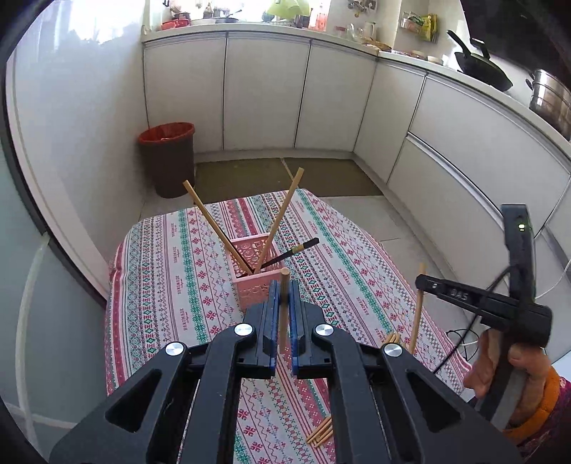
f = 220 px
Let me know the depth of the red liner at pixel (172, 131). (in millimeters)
876 mm

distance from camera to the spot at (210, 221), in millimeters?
292 mm

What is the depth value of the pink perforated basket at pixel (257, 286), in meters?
0.312 m

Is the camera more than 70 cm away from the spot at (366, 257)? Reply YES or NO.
NO

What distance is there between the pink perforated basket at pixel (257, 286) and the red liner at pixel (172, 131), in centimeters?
94.5 cm

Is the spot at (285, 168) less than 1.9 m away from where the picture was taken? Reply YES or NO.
YES

